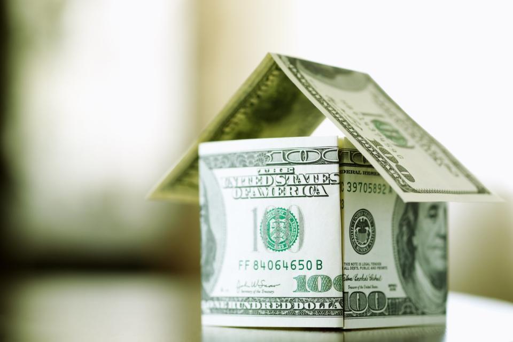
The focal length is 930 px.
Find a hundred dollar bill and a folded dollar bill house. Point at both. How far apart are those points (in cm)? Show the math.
Hundred dollar bill: pixel (350, 112), depth ≈ 33.2 cm
Folded dollar bill house: pixel (320, 203), depth ≈ 31.0 cm
Difference in the image plane ≈ 3.4 cm
Depth difference = 33.2 - 31.0 = 2.2 cm
Total distance = √(difference in the image plane² + depth difference²) = √(3.4² + 2.2²) = 4.0 cm
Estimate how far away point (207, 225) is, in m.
0.332
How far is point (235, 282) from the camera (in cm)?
32.2
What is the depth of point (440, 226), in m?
0.350
